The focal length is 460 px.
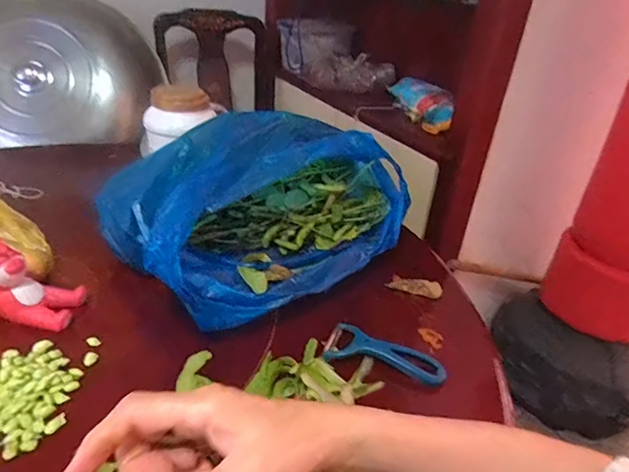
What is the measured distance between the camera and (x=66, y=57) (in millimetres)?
1279

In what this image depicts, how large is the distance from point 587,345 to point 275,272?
1.056 m

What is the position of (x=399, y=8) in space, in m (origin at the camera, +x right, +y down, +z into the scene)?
(0.264, -0.701, 1.422)

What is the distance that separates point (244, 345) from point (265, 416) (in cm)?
28.7

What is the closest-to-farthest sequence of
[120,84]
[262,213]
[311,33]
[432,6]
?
[262,213] < [432,6] < [120,84] < [311,33]

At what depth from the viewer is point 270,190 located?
0.737 metres

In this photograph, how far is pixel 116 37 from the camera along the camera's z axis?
4.462 feet

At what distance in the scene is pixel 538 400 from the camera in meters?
1.389

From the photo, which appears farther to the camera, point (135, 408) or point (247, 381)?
point (247, 381)

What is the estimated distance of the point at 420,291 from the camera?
670 mm

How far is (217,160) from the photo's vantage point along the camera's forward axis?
65.1 cm

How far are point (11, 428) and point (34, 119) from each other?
114.3 centimetres

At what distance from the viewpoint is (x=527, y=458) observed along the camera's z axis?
328 mm

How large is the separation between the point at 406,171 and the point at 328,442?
111.3 cm

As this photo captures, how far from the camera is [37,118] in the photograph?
1.322 meters

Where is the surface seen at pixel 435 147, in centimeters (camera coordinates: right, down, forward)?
(32.8, -23.8, 123.4)

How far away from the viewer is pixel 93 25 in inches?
51.52

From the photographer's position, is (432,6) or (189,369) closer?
(189,369)

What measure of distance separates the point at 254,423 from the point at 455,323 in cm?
45.1

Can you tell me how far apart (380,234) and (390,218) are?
0.099 feet

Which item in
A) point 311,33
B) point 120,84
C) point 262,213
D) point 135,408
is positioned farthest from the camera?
point 311,33

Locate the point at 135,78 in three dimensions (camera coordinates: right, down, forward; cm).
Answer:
(-54.6, -48.1, 141.8)
